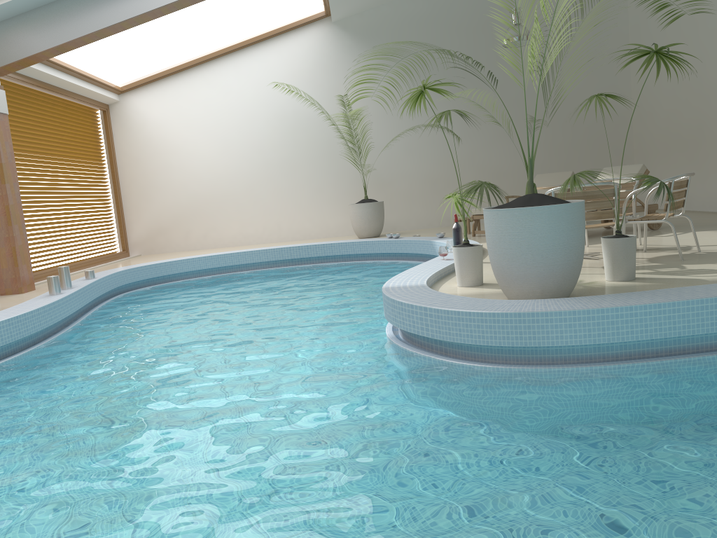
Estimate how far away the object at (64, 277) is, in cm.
690.4
